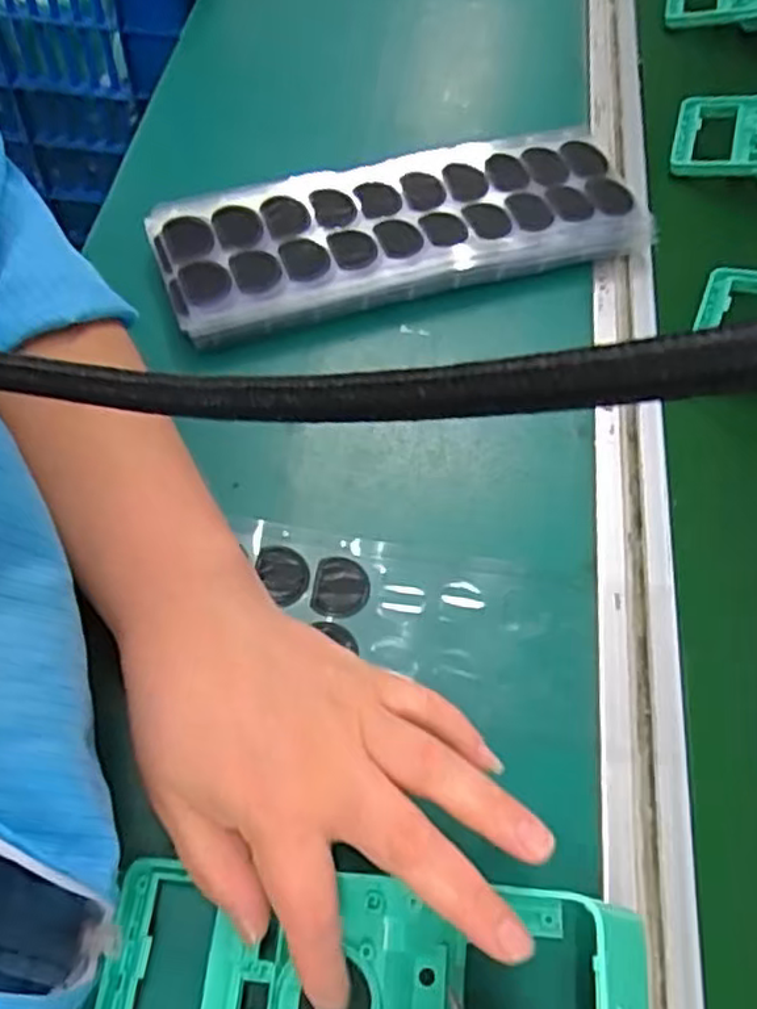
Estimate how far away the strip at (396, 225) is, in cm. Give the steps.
Edges: (162, 282), (617, 180)
Real size ≈ 27.8 cm
Size in the image = √((617 - 162)² + (282 - 180)²) = 466 px
Focal length ≈ 790 px
Distance = focal length · real size / size in the image = 790 · 27.8 / 466 = 47.1 cm
